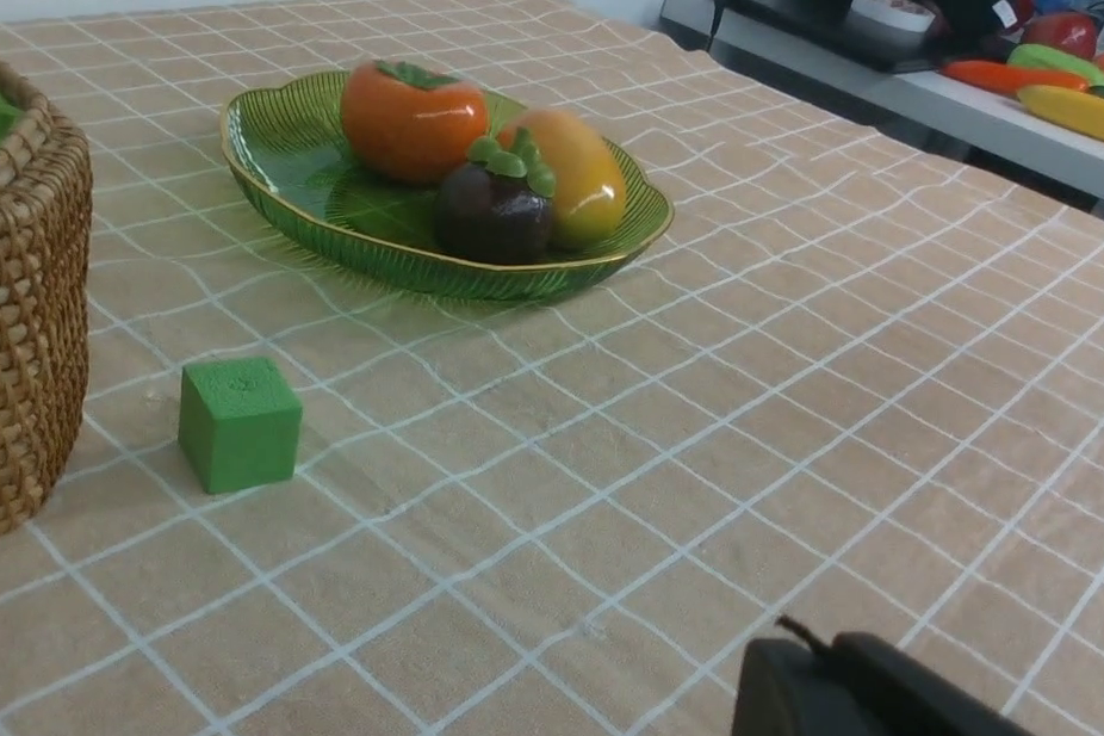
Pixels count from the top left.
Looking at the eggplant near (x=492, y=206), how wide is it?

61 mm

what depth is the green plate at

632 mm

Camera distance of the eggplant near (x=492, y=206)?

550 mm

